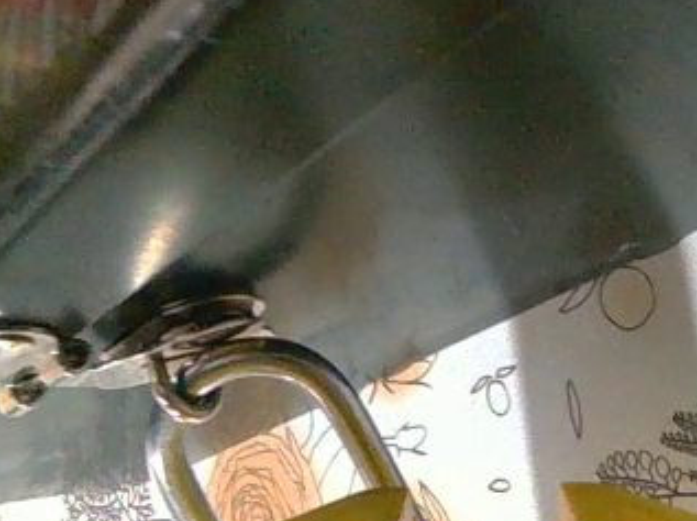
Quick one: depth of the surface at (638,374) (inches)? around 4.6 inches
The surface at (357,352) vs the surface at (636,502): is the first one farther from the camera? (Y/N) Y
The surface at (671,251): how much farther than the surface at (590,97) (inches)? around 1.9 inches
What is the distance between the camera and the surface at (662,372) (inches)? around 4.5 inches
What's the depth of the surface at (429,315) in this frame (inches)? around 4.7 inches
